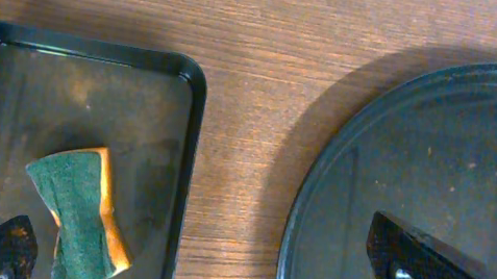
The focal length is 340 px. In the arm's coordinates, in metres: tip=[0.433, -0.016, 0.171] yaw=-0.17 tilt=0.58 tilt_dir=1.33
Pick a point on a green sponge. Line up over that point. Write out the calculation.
Green sponge: pixel (70, 175)
Where the gripper would land: (192, 184)
Gap right in the picture ≈ -0.086 m
Gap up in the picture ≈ 0.006 m
Picture right, in the arm's axes = (cos(yaw), sin(yaw)) = (cos(-0.17), sin(-0.17)) = (0.986, -0.169)
Picture up, in the arm's axes = (-sin(yaw), cos(yaw)) = (0.169, 0.986)
Move = gap right × picture right + gap up × picture up = -0.086 × (0.986, -0.169) + 0.006 × (0.169, 0.986) = (-0.084, 0.020) m
Target = tip + move = (0.433, -0.016) + (-0.084, 0.020) = (0.349, 0.004) m
Distance to move = √((-0.084)² + 0.020²) = 0.086 m
Lined up to begin with (within 0.02 m)? 0.086 ≥ 0.02, so no
